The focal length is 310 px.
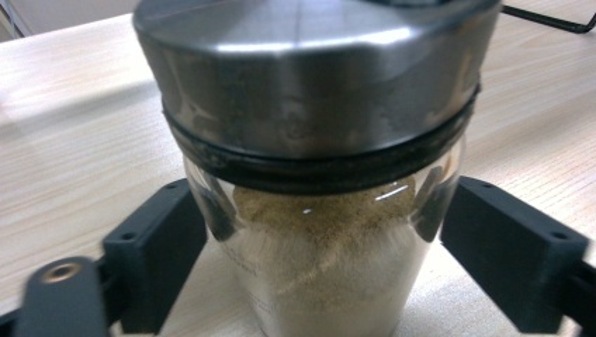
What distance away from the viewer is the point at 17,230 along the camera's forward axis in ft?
0.507

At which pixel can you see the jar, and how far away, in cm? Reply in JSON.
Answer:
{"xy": [316, 232], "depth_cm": 5.7}

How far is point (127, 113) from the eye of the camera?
225 millimetres

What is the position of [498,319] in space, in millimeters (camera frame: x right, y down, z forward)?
(70, 53, 105)

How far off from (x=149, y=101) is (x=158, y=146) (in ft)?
0.200

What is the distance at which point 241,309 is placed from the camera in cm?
11.6

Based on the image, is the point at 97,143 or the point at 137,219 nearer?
the point at 137,219

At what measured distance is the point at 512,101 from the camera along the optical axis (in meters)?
0.193

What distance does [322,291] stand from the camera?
6.7 cm

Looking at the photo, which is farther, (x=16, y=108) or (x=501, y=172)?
(x=16, y=108)

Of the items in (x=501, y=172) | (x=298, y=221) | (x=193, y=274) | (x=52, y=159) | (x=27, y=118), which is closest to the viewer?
(x=298, y=221)

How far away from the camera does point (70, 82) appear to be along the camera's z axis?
0.270 metres

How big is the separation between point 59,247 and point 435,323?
167mm

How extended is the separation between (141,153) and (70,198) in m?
0.044

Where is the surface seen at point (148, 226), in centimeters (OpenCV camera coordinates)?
(-3.3, 1.3, 6.7)

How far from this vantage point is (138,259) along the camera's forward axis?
63 mm

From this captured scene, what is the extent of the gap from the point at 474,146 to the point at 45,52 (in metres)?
0.415

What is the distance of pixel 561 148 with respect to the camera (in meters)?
0.160
